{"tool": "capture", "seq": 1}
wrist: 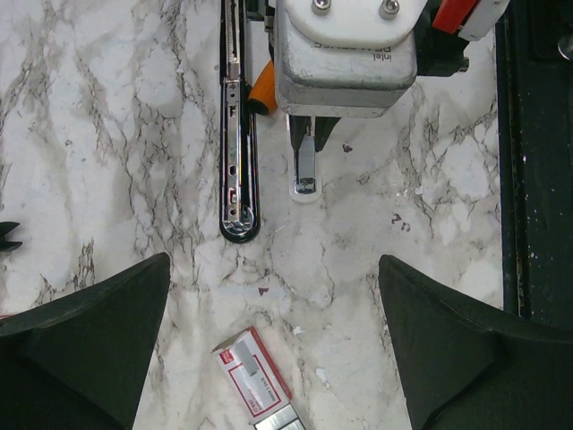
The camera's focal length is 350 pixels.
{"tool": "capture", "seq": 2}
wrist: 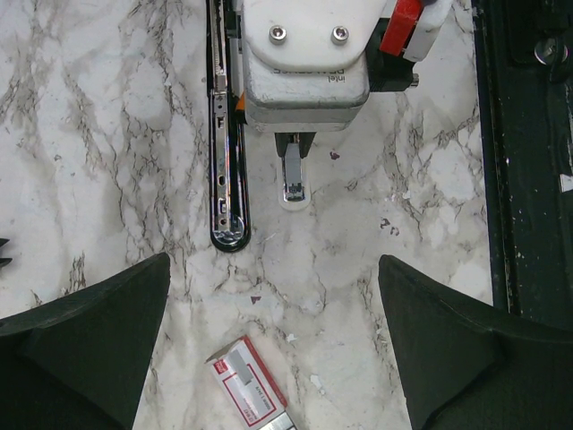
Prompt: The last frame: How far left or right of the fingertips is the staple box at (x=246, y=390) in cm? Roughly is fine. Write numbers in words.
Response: three centimetres left

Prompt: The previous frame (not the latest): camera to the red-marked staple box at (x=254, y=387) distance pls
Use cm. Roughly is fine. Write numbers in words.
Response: twenty-eight centimetres

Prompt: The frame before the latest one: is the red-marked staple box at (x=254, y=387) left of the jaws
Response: yes

